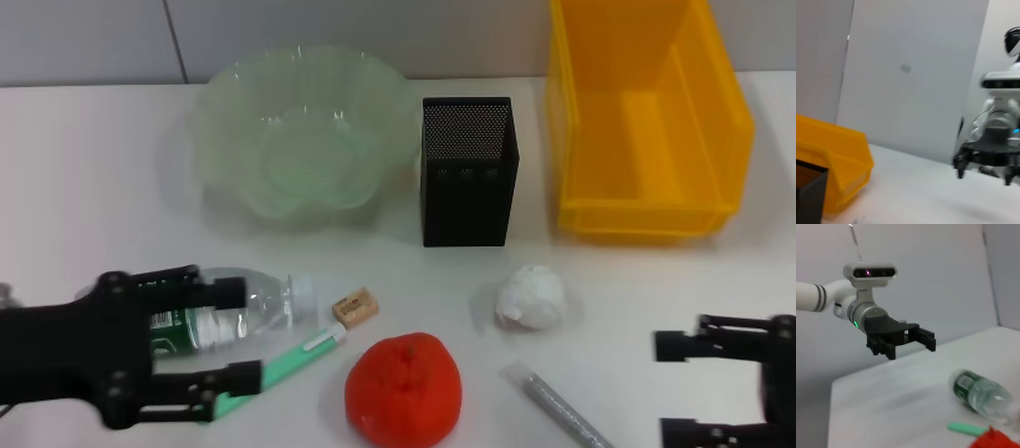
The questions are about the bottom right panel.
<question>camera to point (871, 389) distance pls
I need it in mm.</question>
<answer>746</answer>
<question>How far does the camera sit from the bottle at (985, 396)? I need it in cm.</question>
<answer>47.1</answer>
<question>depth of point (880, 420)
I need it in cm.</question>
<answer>58.0</answer>
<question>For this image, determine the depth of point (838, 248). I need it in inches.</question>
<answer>33.1</answer>
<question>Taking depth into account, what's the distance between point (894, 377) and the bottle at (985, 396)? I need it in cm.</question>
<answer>36.1</answer>
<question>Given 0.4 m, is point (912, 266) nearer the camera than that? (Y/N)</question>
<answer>N</answer>
